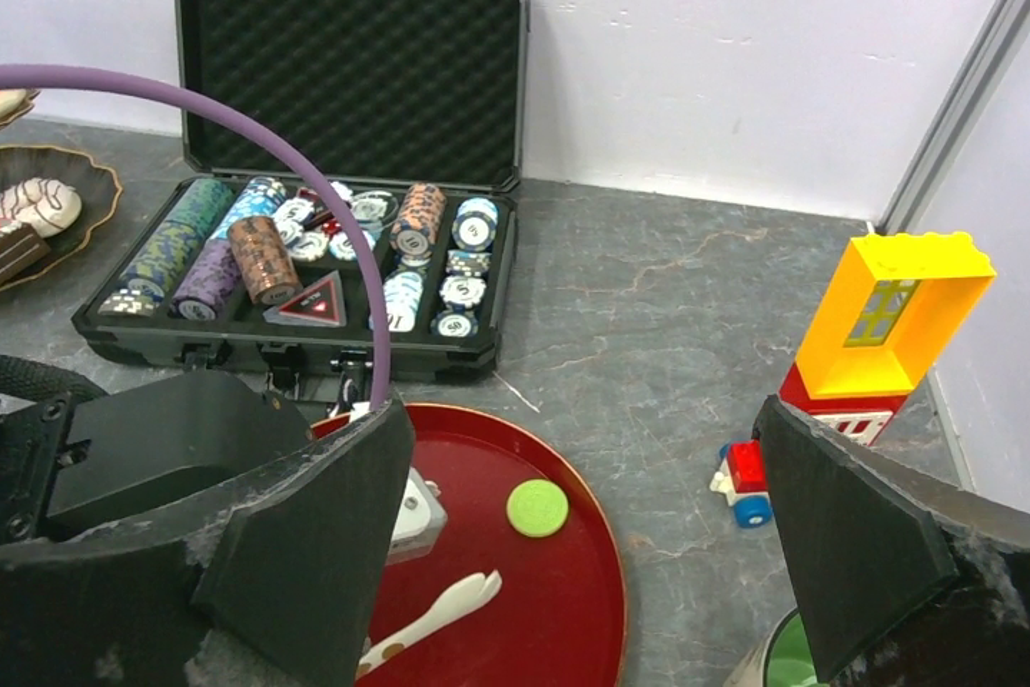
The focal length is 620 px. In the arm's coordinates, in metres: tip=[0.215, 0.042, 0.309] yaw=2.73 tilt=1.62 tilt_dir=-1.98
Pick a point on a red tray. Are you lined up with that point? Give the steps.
Red tray: pixel (545, 637)
Where the gripper would land if it went straight down: below the picture
Offset right in the picture ~ -0.010 m
Offset up in the picture ~ 0.038 m
Picture right, in the arm's axes = (cos(yaw), sin(yaw)) = (cos(2.73), sin(2.73)) = (-0.916, 0.400)
Picture up, in the arm's axes = (-sin(yaw), cos(yaw)) = (-0.400, -0.916)
Move = offset right * picture right + offset up * picture up = -0.010 * (-0.916, 0.400) + 0.038 * (-0.400, -0.916) = (-0.006, -0.039) m
Goal = tip + move = (0.215, 0.042) + (-0.006, -0.039) = (0.209, 0.003) m
Length of the move = sqrt((-0.006)**2 + (-0.039)**2) = 0.039 m
Lined up (within 0.02 m)? 0.039 >= 0.02, so no
